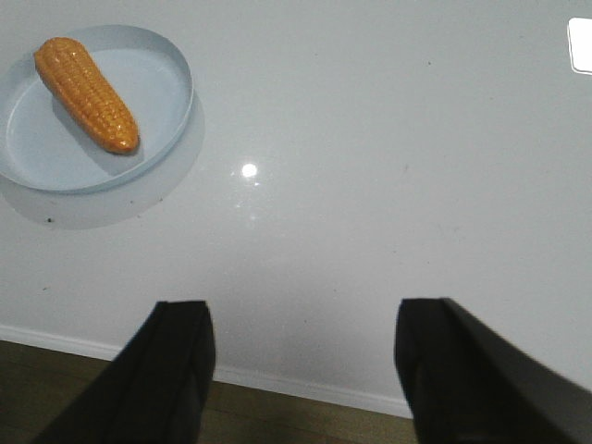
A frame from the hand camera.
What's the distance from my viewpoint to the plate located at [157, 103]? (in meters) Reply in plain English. In camera coordinates, the plate located at [157, 103] has a depth of 0.416 meters.
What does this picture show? A corn cob sits on a pale round plate on a glossy white table, with two dark gripper fingers at the bottom of the view.
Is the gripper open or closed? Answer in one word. Open
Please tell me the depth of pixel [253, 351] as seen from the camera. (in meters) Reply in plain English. In this image, the depth of pixel [253, 351] is roughly 0.311 meters.
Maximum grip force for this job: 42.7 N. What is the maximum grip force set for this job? The maximum grip force is 42.7 N.
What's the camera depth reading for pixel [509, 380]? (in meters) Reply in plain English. Pixel [509, 380] lies at roughly 0.077 meters from the camera.
